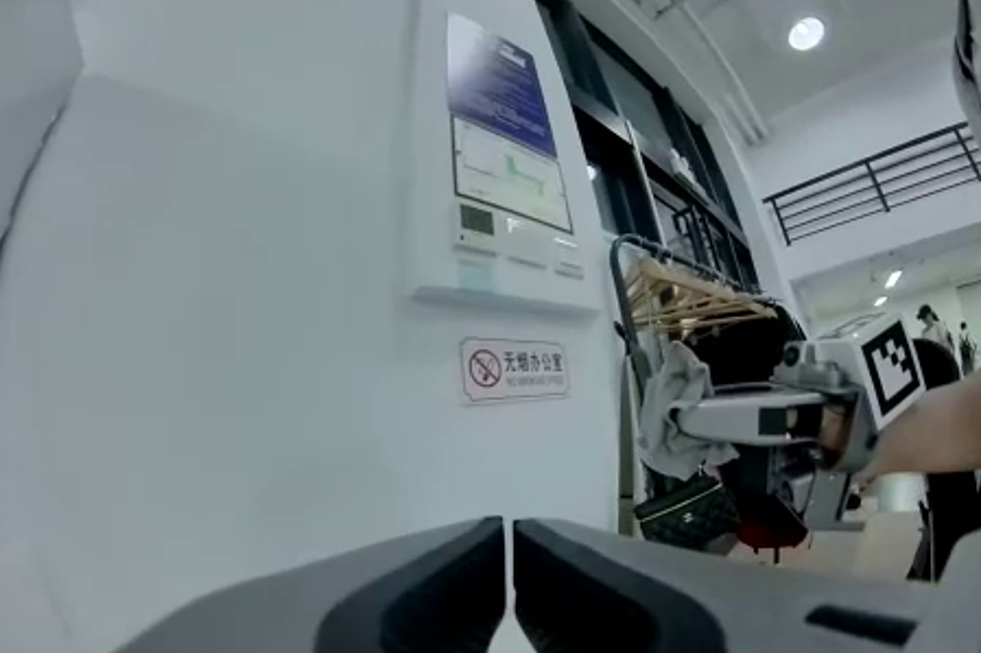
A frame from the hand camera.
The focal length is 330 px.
Report the depth value at the no-smoking sign at column 497, row 367. Give it in centimeters. Say it as you would aloud.
Fifty-eight centimetres
Can I get the width of the no-smoking sign at column 497, row 367? Give it in centimeters. Say it as you would aloud.
Eleven centimetres
